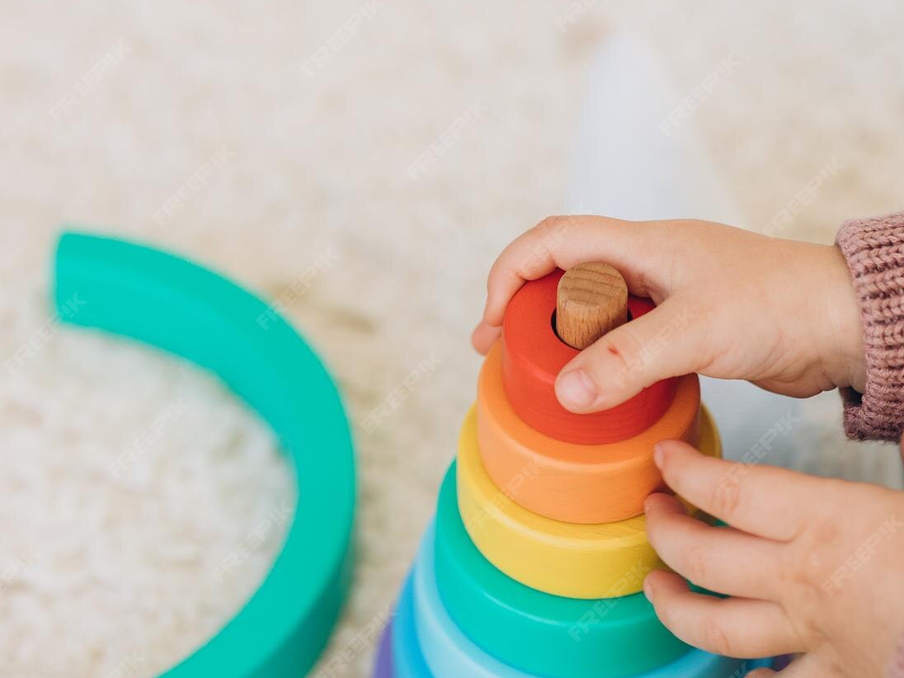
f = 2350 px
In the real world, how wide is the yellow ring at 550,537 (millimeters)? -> roughly 62 millimeters
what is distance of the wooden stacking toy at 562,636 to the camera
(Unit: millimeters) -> roughly 596 millimeters
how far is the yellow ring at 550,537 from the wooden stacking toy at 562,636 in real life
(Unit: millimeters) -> roughly 27 millimeters
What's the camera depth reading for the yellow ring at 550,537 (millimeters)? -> roughly 589 millimeters
